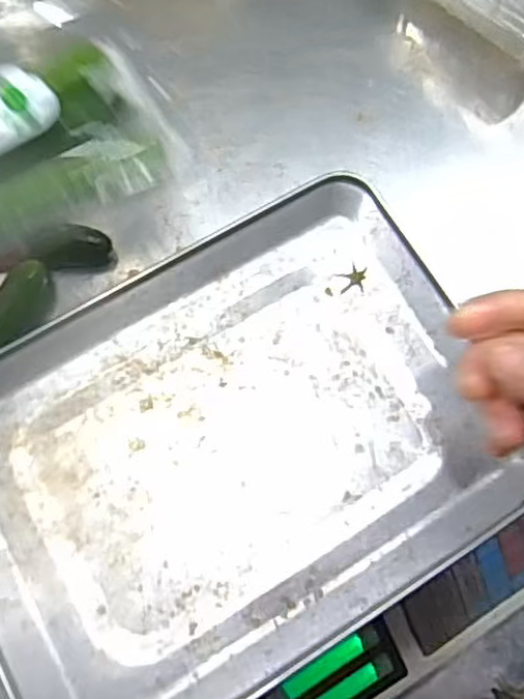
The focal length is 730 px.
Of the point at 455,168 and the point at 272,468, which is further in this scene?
the point at 455,168

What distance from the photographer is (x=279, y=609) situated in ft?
1.396

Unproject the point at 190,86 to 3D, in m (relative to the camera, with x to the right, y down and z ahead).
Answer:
(-0.065, -0.240, 0.645)

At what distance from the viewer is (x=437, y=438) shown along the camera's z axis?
0.453 meters

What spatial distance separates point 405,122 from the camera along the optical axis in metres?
0.622

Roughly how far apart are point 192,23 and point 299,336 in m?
0.370

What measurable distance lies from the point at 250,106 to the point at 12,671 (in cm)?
46.6

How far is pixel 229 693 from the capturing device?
0.412 metres

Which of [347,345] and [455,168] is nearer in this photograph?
[347,345]

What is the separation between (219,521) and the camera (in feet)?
1.444

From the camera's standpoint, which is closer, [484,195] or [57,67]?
[57,67]

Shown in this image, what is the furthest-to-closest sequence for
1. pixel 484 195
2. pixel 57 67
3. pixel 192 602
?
pixel 484 195
pixel 192 602
pixel 57 67

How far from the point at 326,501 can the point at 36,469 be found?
17.4 centimetres

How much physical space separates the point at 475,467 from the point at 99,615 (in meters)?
0.234

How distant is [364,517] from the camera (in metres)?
0.440

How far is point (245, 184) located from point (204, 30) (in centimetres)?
17.8

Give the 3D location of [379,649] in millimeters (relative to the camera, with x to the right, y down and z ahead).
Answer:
(74, 186, 476)

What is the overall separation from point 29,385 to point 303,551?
0.193 meters

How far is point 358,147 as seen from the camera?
0.614 meters

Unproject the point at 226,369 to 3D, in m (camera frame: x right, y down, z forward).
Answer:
(-0.022, 0.011, 0.460)

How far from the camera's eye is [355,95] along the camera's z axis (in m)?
0.625

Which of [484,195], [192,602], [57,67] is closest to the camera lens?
[57,67]

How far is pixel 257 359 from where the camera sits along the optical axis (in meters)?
0.462
